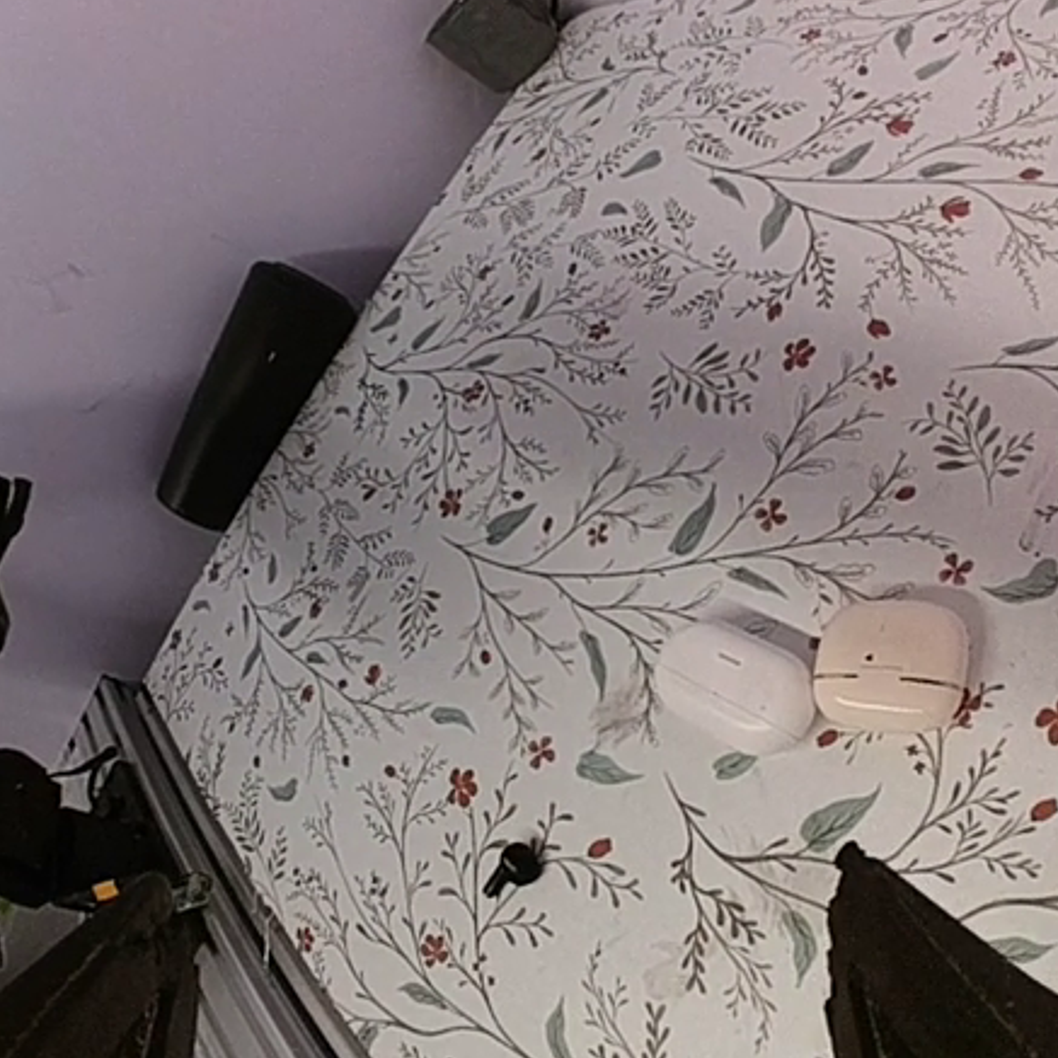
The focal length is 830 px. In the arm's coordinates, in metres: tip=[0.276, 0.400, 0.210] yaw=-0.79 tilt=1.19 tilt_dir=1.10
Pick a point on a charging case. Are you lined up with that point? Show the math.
Charging case: pixel (722, 679)
Going straight down, the gripper lands at: (899, 942)
Offset right in the picture ≈ -0.039 m
Offset up in the picture ≈ 0.101 m
Picture right, in the arm's axes = (cos(yaw), sin(yaw)) = (cos(-0.79), sin(-0.79)) = (0.704, -0.710)
Picture up, in the arm's axes = (-sin(yaw), cos(yaw)) = (0.710, 0.704)
Move = offset right × picture right + offset up × picture up = -0.039 × (0.704, -0.710) + 0.101 × (0.710, 0.704) = (0.044, 0.099) m
Goal = tip + move = (0.276, 0.400) + (0.044, 0.099) = (0.320, 0.499) m
Distance to move = √(0.044² + 0.099²) = 0.108 m
Lined up (within 0.02 m)? 0.108 ≥ 0.02, so no
